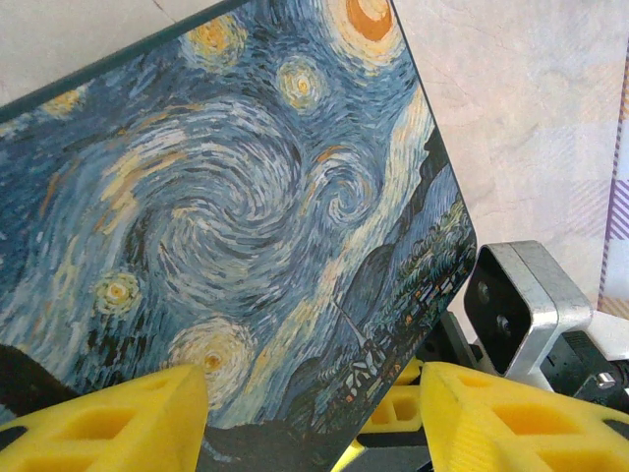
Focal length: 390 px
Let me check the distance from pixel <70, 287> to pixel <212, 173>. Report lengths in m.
0.038 m

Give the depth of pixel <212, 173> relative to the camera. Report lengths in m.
0.090 m

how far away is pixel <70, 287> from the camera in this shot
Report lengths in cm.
7.5 cm

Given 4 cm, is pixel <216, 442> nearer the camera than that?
no

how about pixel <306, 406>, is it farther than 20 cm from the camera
no

